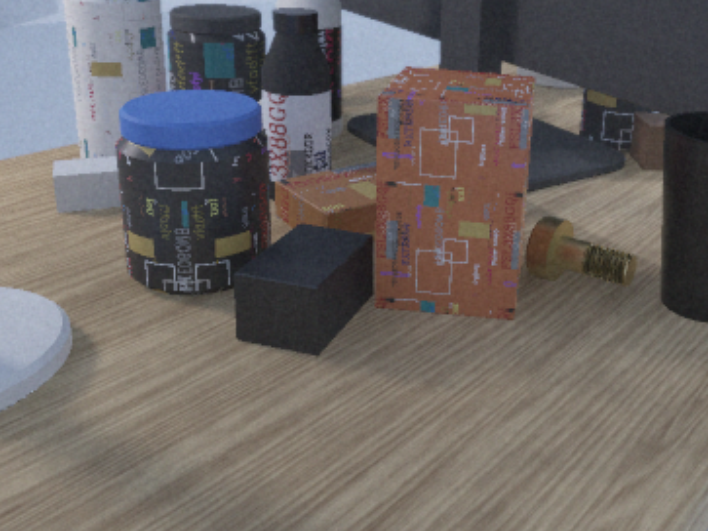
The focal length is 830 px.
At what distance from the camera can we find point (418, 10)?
764mm

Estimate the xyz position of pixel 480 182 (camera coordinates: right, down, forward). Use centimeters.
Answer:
(6.4, -4.2, 42.5)

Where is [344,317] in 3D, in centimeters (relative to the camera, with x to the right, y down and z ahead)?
(-0.4, 2.6, 45.1)

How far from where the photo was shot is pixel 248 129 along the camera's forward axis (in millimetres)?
465

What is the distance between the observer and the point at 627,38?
545 mm

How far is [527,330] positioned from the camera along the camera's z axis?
0.445 metres

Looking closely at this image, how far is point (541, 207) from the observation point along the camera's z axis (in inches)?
23.68

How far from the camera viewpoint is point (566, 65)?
0.606m

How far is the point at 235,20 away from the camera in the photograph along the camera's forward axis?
697 mm

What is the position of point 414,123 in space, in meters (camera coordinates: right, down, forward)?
(0.030, -0.071, 0.420)

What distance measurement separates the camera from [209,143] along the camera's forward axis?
45.2cm

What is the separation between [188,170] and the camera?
1.485ft
